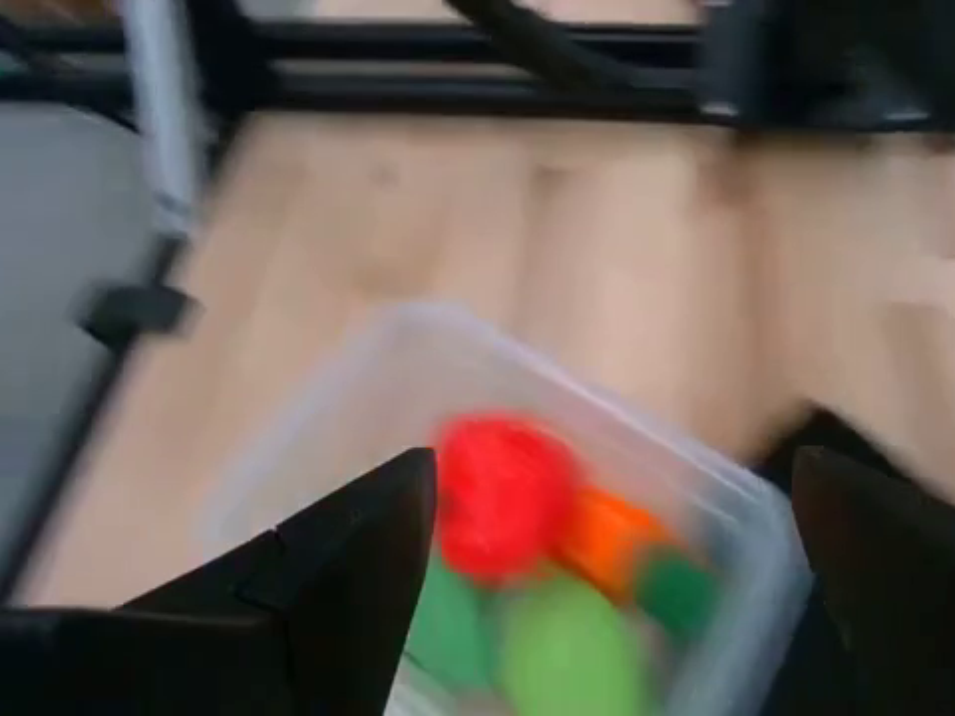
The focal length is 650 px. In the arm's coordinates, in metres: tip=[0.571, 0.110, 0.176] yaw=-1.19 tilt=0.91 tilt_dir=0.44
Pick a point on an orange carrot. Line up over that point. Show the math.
Orange carrot: at (609, 536)
Going straight down, the gripper lands at: (621, 616)
Gap right in the image ≈ -0.003 m
Gap up in the image ≈ 0.027 m
Image right, in the arm's axes = (cos(yaw), sin(yaw)) = (cos(-1.19), sin(-1.19)) = (0.372, -0.928)
Image up, in the arm's axes = (-sin(yaw), cos(yaw)) = (0.928, 0.372)
Move = gap right * image right + gap up * image up = -0.003 * (0.372, -0.928) + 0.027 * (0.928, 0.372) = (0.024, 0.013) m
New position = tip + move = (0.571, 0.110) + (0.024, 0.013) = (0.595, 0.123) m
Distance to move = sqrt(0.024^2 + 0.013^2) = 0.027 m
Lined up before the move (within 0.02 m)? 0.027 >= 0.02, so no
